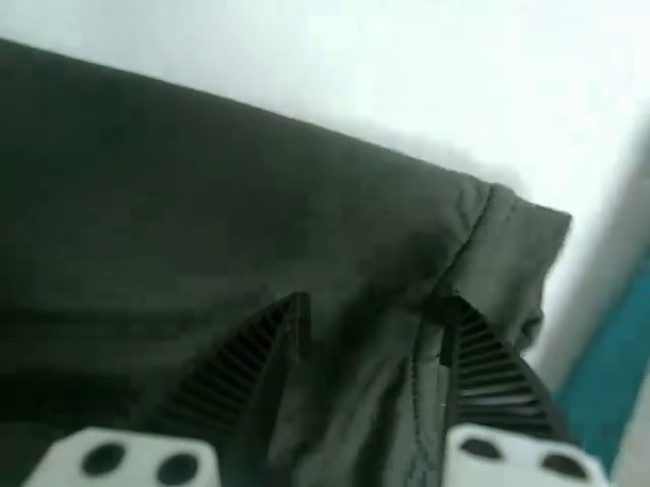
Between the stitched hem near (508,244) and the spot at (454,399), the one that comes first in depth is the spot at (454,399).
The straight-line distance between the stitched hem near (508,244) and the spot at (454,399) is 6.7 cm.
The segment joining the spot at (89,340) and the spot at (23,53) has a length of 8.8 cm.
The spot at (434,189) and the spot at (394,61) are 4.1 cm apart.
Along the camera's viewing axis, the spot at (23,53) is 13.6 cm out.
